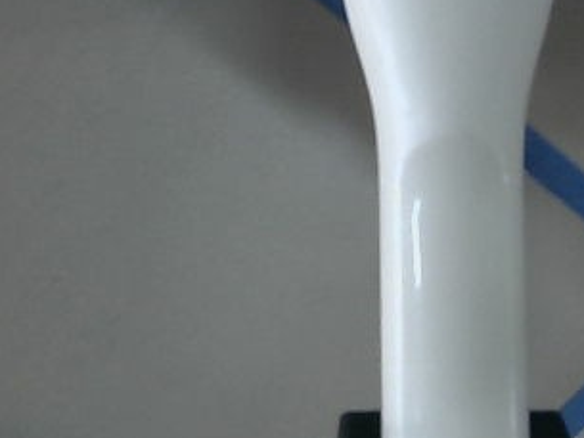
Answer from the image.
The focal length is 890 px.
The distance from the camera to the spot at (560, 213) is 0.225 metres.
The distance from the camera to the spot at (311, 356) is 0.249 metres.
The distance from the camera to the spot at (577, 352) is 0.239 metres.
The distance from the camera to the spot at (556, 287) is 0.233 metres.
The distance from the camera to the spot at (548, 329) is 0.237 metres.
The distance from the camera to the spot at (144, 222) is 0.239 metres.
